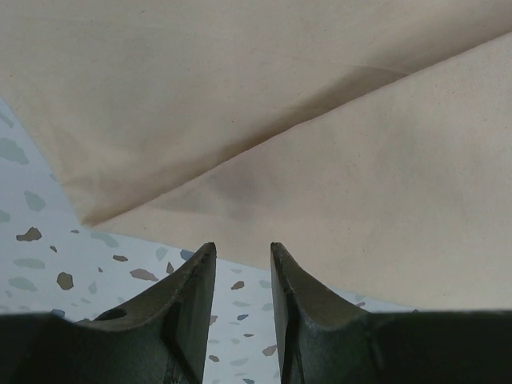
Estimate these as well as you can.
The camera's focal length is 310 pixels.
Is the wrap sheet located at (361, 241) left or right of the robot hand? Right, I think.
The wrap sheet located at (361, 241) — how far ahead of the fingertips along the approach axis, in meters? 0.040 meters.
